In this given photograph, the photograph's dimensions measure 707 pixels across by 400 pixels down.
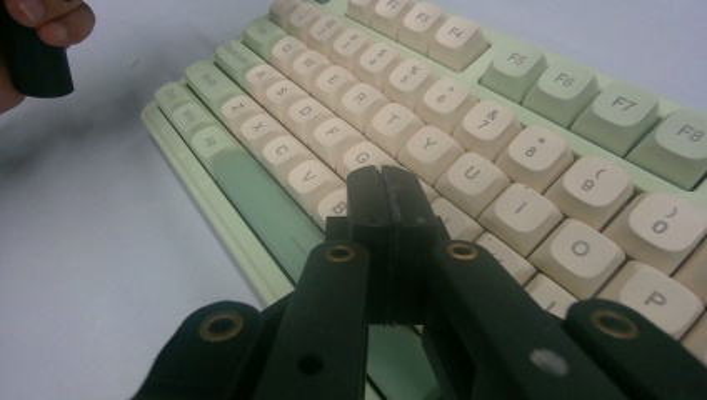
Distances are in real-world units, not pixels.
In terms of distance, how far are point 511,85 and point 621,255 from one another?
0.07 m

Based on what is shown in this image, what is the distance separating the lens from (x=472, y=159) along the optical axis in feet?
0.39

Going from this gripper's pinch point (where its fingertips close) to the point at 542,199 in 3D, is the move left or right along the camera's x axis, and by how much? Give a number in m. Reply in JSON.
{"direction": "right", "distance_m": 0.047}

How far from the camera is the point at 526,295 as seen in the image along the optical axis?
6.1 cm

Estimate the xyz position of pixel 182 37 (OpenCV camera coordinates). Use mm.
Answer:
(-124, -118, 261)

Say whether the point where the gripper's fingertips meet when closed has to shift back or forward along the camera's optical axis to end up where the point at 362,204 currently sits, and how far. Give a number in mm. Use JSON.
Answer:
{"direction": "back", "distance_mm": 25}

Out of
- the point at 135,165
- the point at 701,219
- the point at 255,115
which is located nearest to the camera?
the point at 701,219

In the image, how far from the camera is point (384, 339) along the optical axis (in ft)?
0.29

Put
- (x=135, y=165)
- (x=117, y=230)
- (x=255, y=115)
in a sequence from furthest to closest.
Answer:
(x=135, y=165), (x=117, y=230), (x=255, y=115)

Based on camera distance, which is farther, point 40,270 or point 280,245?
point 40,270

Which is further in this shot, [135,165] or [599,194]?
[135,165]

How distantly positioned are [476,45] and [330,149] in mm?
71

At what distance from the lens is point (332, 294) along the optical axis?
6.2cm

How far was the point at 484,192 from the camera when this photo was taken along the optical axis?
113mm

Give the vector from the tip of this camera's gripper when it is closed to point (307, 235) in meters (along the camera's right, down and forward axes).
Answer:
(-0.024, 0.005, 0.009)

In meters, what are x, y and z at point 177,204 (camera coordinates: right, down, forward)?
(-0.086, 0.002, 0.177)

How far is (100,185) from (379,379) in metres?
0.18

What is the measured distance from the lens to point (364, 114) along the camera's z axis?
14.2 cm

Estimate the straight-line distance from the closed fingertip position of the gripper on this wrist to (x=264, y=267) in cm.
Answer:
4.4

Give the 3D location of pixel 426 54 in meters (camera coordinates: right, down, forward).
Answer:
(0.031, -0.062, 0.155)

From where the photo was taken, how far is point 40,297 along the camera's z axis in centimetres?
16.5

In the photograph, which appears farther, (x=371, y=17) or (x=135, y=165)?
(x=135, y=165)

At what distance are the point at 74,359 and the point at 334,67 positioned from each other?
162 mm

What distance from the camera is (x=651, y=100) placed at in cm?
10.7

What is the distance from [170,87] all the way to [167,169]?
0.04 m

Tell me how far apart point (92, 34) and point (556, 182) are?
0.35 meters

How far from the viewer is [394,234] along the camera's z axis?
0.257ft
